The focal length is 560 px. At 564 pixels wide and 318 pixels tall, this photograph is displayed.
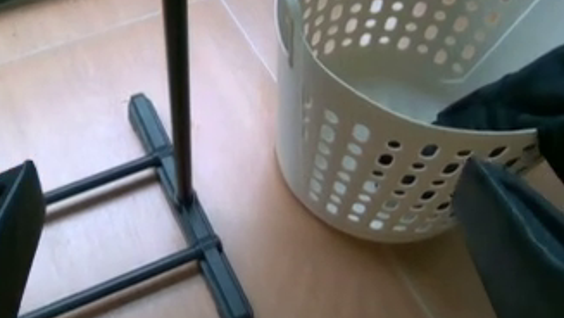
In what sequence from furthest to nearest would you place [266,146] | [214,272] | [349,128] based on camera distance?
[266,146]
[214,272]
[349,128]

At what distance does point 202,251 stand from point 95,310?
0.162 metres

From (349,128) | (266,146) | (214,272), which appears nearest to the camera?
(349,128)

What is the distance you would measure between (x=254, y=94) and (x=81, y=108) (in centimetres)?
28.0

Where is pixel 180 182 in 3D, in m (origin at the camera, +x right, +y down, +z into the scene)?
(-0.135, 0.031, 0.738)

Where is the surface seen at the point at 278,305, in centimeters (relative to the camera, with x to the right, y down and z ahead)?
(-0.5, 19.6, 75.1)

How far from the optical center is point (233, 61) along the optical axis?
96.7cm

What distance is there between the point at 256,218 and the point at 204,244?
10.1cm

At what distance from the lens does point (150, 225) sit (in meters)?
0.786

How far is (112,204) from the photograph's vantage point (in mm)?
795

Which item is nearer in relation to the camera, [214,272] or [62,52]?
[214,272]

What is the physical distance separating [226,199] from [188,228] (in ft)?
0.281

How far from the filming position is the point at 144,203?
2.637ft

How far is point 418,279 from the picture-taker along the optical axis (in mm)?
803

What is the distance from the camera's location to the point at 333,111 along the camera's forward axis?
59.0cm

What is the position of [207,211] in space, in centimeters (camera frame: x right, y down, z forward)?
(-10.9, 7.7, 81.4)

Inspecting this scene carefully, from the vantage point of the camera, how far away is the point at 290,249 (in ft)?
2.622

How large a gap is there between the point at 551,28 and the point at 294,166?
372mm

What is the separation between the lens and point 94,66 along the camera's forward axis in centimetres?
92.3

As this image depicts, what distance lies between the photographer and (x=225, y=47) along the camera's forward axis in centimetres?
98.1

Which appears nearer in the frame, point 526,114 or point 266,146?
point 526,114

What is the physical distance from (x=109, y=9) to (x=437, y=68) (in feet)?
1.847
